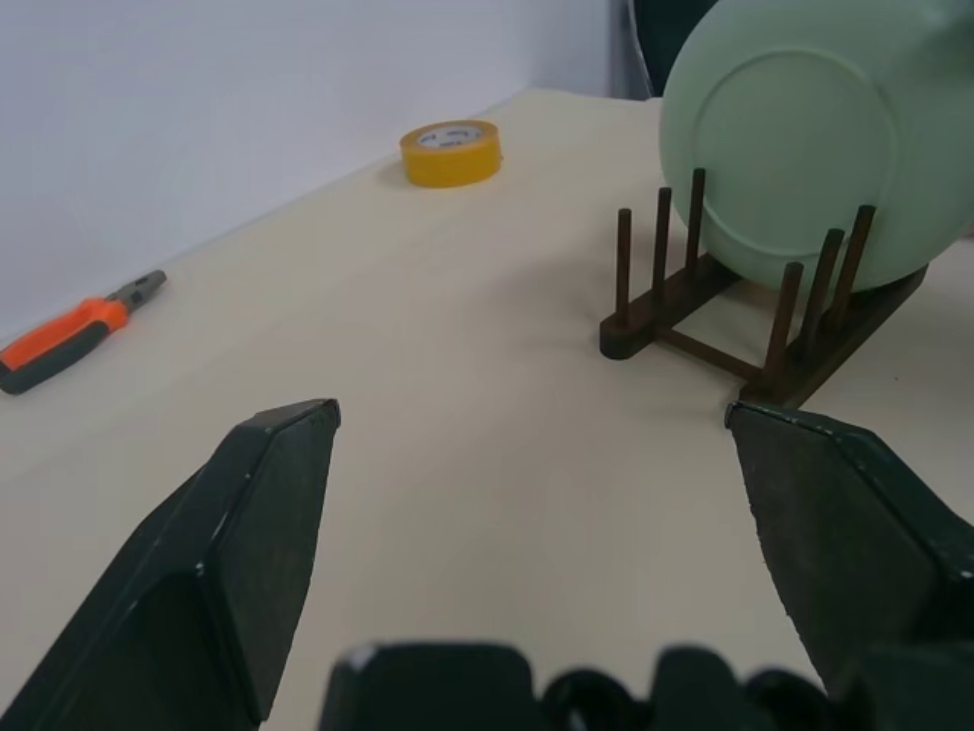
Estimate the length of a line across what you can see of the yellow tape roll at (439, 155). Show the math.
Actual size ≈ 9.8 cm
Edges: (404, 160), (499, 147)
Apparent size = √((499 − 404)² + (160 − 147)²) = 96 px
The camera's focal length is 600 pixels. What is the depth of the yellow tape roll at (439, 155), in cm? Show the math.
Distance = focal length × actual size / apparent size = 600 × 9.8 / 96 = 61.2 cm
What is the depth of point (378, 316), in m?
0.430
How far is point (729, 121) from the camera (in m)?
0.326
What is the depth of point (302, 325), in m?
0.434
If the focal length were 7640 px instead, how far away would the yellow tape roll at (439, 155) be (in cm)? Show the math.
Distance = focal length × actual size / apparent size = 7640 × 9.8 / 96 = 779.9 cm
